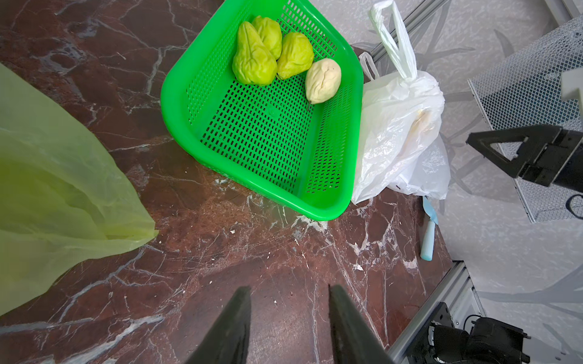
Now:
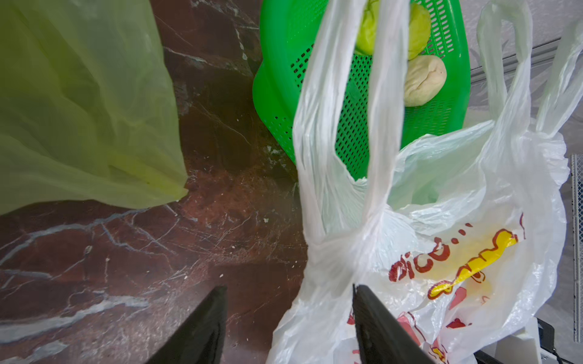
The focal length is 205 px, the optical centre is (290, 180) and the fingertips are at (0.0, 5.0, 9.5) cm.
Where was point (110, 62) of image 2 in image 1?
[86, 180]
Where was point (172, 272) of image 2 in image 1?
[172, 291]
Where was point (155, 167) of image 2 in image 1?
[133, 224]
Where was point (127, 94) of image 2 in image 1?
[100, 191]
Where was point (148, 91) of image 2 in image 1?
[111, 184]
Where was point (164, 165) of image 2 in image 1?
[138, 221]
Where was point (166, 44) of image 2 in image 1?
[119, 146]
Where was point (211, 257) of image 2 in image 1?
[198, 272]
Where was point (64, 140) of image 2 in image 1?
[76, 229]
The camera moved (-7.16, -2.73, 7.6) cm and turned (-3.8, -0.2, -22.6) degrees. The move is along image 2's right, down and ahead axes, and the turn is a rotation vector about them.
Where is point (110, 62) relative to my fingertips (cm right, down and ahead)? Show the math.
Same point in image 1: (86, 180)
Lens distortion: small, but non-square pixels can throw off triangulation
Estimated depth ≈ 8.2 cm
Right of the camera ≈ -7.2 cm
Down from the camera ≈ -4.5 cm
From the fingertips = (right, down, depth) - fingertips = (-7.2, -4.5, 8.2) - (0.0, 5.0, 9.5) = (-7.2, -9.5, -1.3) cm
Is that point where the fingertips would close? no
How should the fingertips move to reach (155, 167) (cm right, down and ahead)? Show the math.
Same point in image 1: (133, 224)
Lens distortion: small
Corrected for the turn = (133, 224) rotated by (3.8, 0.2, 22.6) degrees = (132, 147)
Disparity in x = 132 - 155 = -23 px
Pixels from centre = 132 - 290 = -158 px
Depth = (focal length × move right - pixels from centre × move ahead) / disparity = (205 × (-7.16) - (-158) × 7.6) / (-23) = (-1467.8 - (-1200.8)) / (-23) = -267 / (-23) = 11.6 cm
Right of the camera = (x - centre x) × depth / focal length = (155 - 290) × 11.6 / 205 = -7.6 cm
Down from the camera = (y - centre y) × depth / focal length = (167 - 180) × 11.6 / 205 = -0.7 cm
From the fingertips = (right, down, depth) - fingertips = (-7.6, -0.7, 11.6) - (0.0, 5.0, 9.5) = (-7.6, -5.7, 2.1) cm
Is that point where the fingertips would close? no
